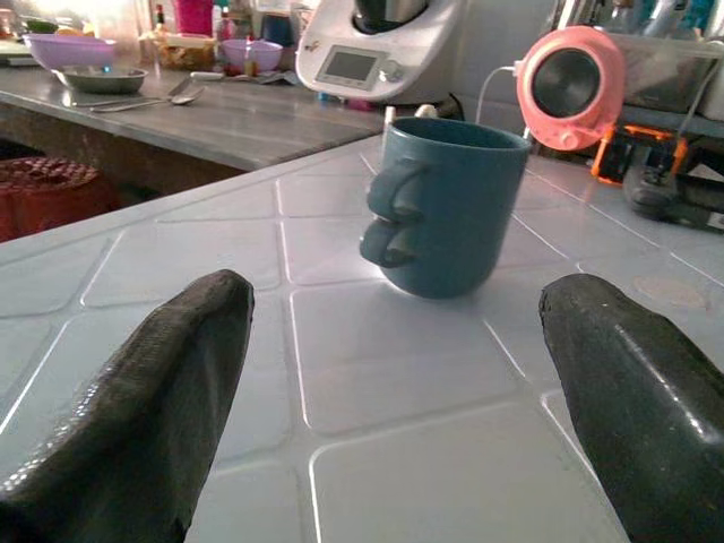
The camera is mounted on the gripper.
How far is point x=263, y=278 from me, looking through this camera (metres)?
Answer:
Point x=263, y=278 lies at roughly 0.263 metres from the camera.
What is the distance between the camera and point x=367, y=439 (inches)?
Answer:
The depth of point x=367, y=439 is 6.6 inches.
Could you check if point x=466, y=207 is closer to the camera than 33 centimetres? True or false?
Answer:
true
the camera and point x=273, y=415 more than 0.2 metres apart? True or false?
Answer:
false
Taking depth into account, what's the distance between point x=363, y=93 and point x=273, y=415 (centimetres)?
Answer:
The distance of point x=363, y=93 from point x=273, y=415 is about 70.8 centimetres.
